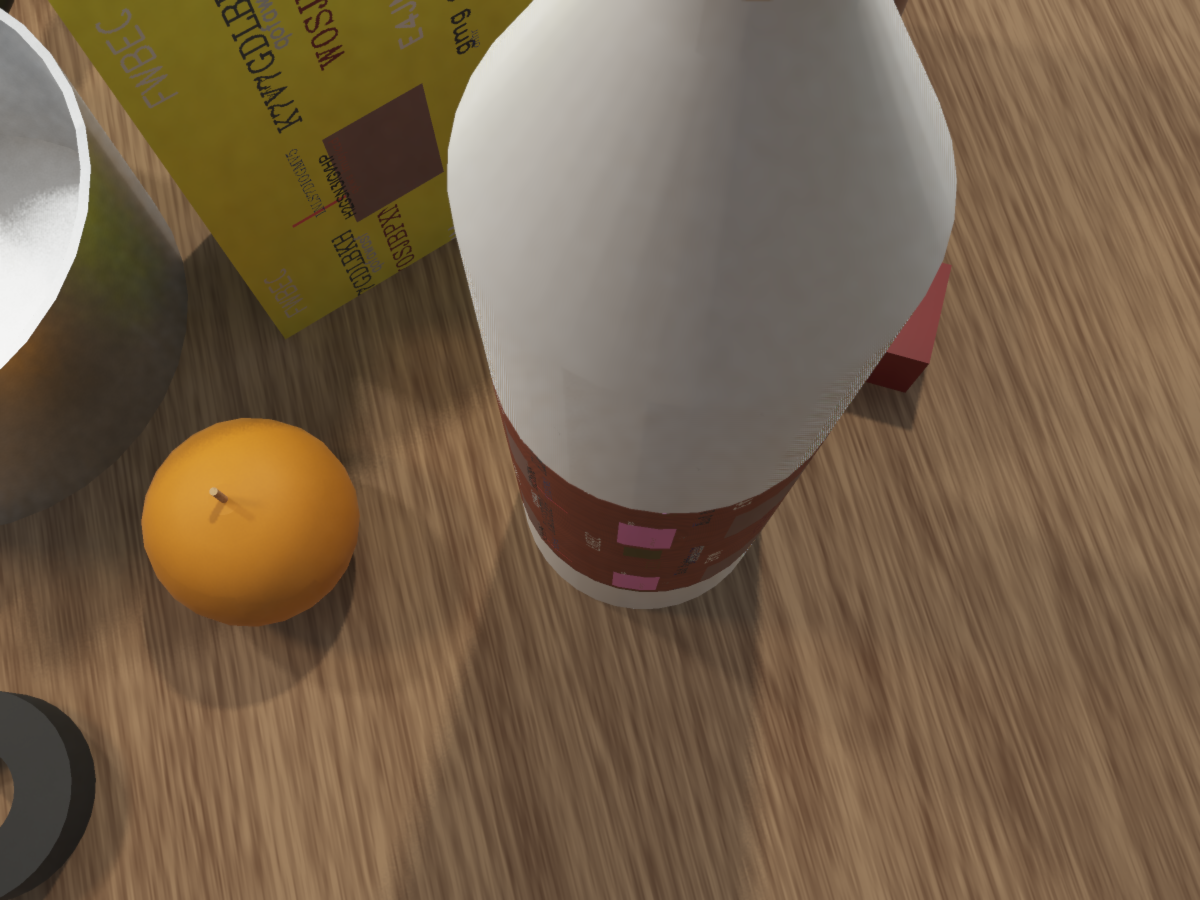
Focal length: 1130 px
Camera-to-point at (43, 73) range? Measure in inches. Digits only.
15.2

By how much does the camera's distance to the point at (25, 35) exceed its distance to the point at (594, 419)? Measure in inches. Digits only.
6.2

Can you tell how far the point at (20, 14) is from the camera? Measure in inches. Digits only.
18.6

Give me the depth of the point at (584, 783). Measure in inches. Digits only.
15.4

